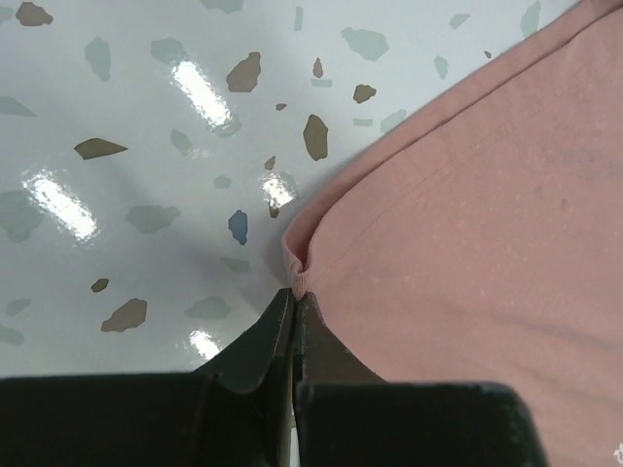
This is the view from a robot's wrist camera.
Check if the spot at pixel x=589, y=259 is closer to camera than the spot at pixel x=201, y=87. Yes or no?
no

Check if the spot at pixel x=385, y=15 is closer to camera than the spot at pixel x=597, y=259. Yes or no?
yes

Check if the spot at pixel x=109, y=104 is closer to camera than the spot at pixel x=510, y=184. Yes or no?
yes

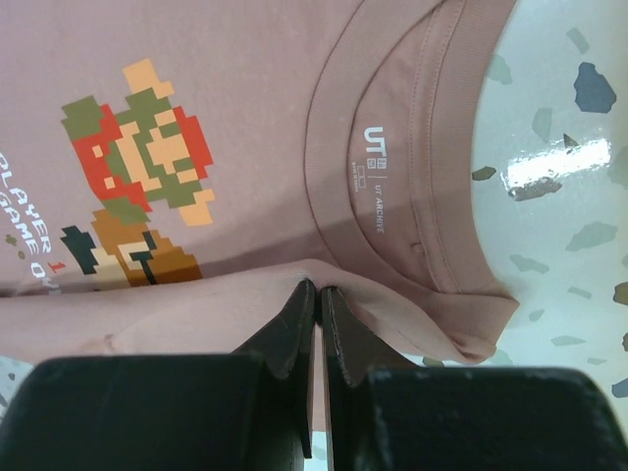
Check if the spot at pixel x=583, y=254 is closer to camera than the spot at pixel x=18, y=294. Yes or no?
yes

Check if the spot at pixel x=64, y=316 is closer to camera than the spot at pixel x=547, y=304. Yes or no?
no

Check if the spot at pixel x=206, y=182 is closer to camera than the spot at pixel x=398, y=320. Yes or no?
no

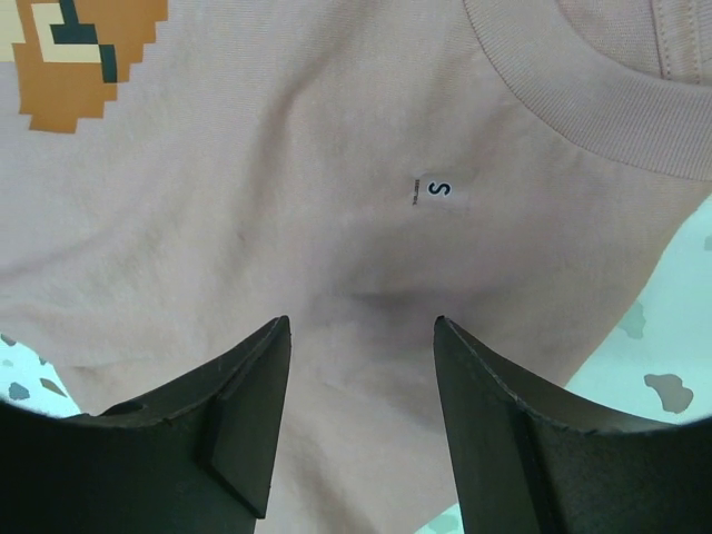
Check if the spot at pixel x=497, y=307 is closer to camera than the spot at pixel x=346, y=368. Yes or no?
yes

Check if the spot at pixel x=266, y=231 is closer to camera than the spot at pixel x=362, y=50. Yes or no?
no

